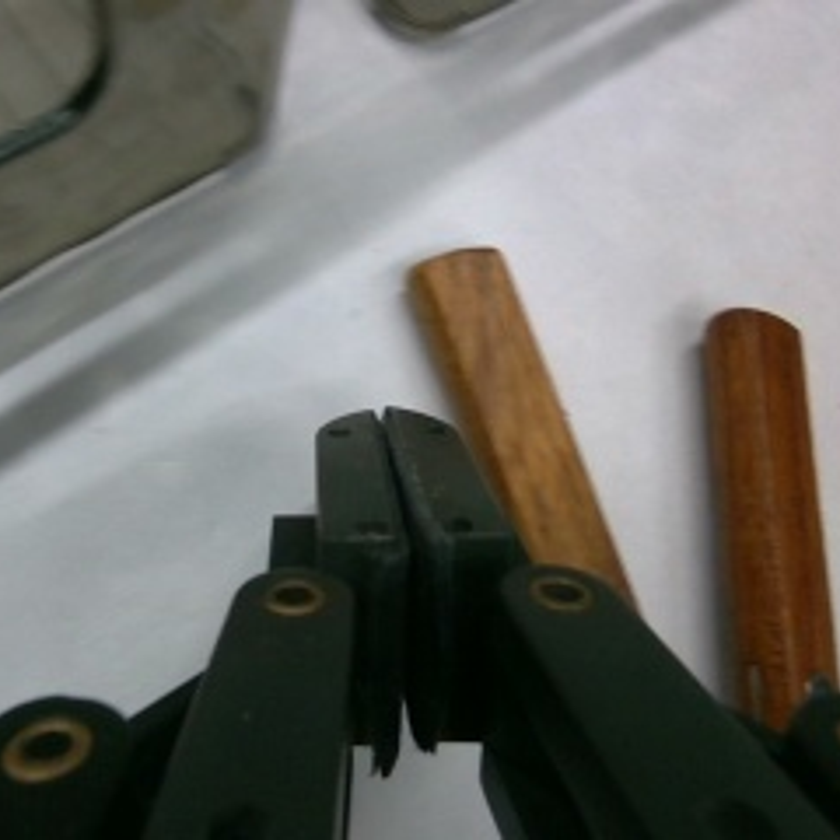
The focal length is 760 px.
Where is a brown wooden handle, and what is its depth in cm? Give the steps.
Pixel: (754, 348)
Edge pixels: (723, 521), (817, 511)
Span in the image = sqrt((817 - 723)^2 + (521 - 511)^2) = 95 px
Physical span: about 1.4 cm
Distance from the camera = focal length * physical span / span in the image = 760 * 1.4 / 95 = 11.2 cm
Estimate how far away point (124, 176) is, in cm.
11.0
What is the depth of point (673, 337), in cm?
13.5
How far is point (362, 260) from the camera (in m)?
0.129
